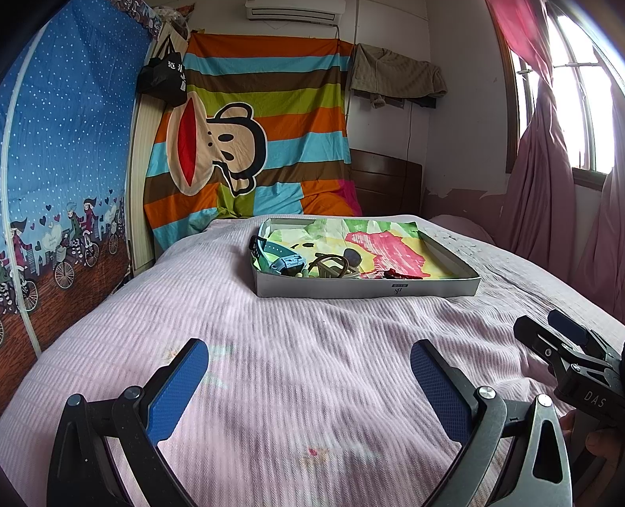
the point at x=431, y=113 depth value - 63 in.
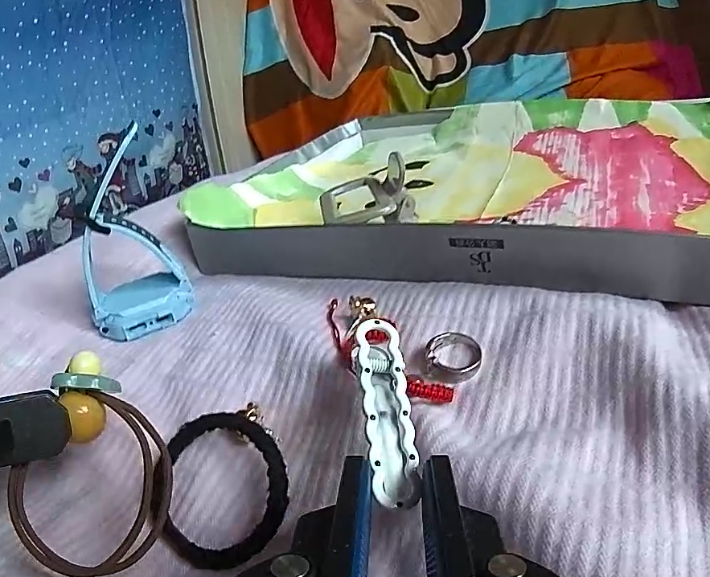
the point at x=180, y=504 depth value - 6 in.
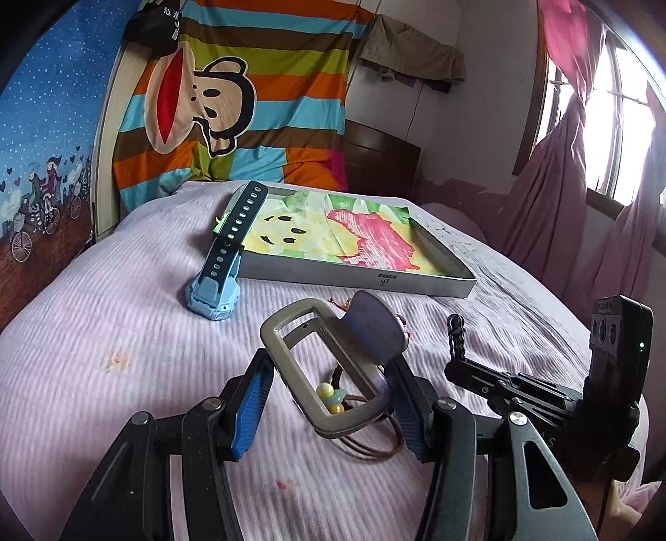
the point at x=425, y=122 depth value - 59 in.
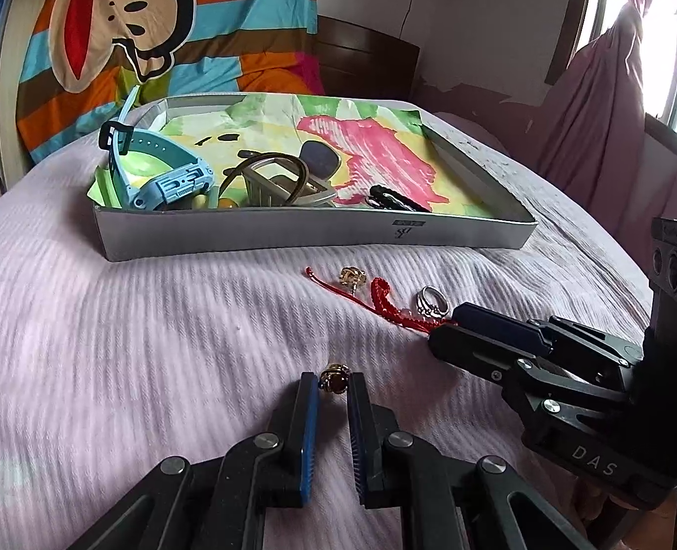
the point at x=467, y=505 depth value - 2 in.
